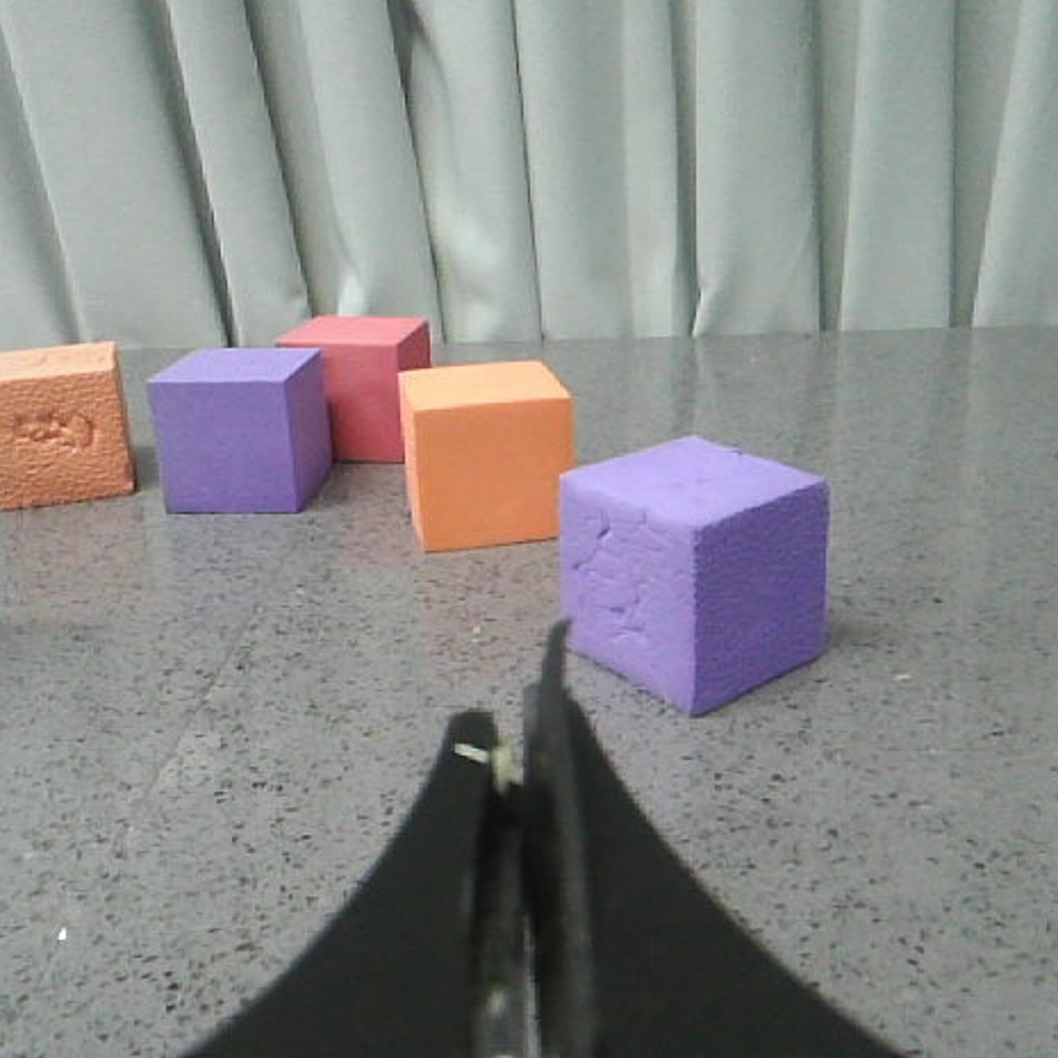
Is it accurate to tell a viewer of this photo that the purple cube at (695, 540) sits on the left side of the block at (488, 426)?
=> no
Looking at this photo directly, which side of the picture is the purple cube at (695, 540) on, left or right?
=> right
